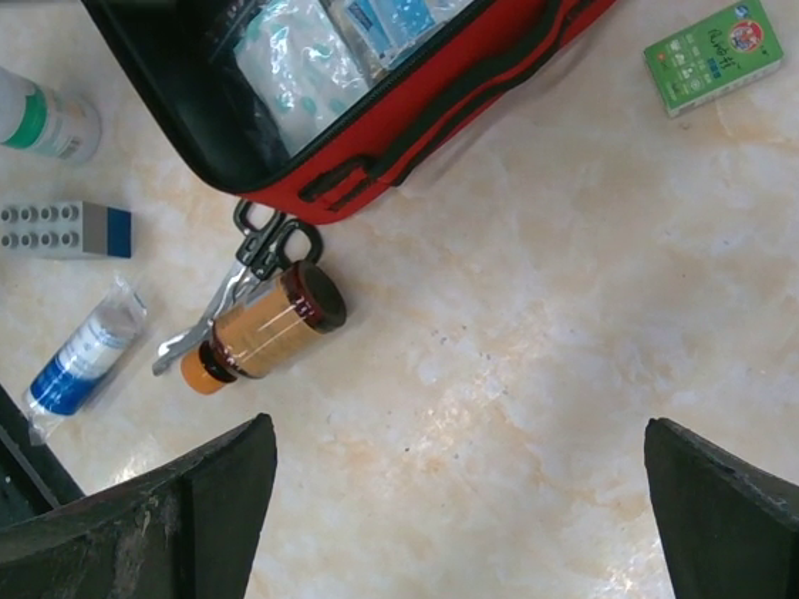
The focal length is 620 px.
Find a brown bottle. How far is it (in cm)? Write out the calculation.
Location: (292, 312)
Opposite edges: (185, 380), (333, 285)
Size in the image = sqrt((333 - 185)^2 + (380 - 285)^2) = 176 px
True size ≈ 10.4 cm
Distance = focal length * true size / size in the image = 620 * 10.4 / 176 = 36.6 cm
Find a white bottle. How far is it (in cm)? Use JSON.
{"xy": [7, 113], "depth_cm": 35.5}
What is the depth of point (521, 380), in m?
0.35
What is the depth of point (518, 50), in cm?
29.0
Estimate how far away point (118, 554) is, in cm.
8.1
